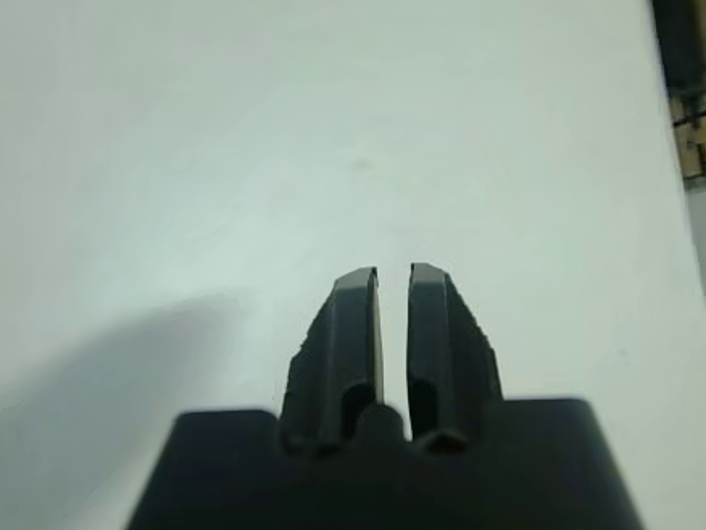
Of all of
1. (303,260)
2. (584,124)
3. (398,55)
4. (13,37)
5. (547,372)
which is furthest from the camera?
(584,124)

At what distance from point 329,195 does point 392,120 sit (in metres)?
0.05

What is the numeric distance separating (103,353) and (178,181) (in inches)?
1.92

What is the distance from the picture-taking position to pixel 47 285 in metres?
0.11

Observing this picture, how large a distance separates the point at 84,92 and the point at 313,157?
67mm

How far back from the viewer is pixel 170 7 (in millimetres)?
139

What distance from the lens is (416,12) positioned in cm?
20.7

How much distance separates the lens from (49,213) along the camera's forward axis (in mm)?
116

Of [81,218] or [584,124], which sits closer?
[81,218]

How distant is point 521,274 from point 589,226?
0.09 meters

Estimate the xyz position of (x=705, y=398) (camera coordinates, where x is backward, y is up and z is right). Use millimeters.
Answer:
(-433, -130, 344)

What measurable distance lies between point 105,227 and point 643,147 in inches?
15.92

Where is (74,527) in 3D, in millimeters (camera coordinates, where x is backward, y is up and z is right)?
(-111, -61, -64)

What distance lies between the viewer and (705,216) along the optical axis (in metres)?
2.16

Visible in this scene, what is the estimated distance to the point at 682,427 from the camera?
0.39 m

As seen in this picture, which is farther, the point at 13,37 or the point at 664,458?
the point at 664,458

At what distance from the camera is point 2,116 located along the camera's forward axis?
0.369 feet

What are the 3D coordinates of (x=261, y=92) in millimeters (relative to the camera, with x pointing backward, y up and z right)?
(-156, 53, -28)

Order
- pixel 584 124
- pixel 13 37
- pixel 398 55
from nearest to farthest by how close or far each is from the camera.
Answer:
1. pixel 13 37
2. pixel 398 55
3. pixel 584 124

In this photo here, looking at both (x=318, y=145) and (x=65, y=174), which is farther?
(x=318, y=145)

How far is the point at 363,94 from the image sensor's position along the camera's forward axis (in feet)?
0.60

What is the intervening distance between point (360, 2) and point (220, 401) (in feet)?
0.49

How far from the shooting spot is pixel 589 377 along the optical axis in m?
0.28
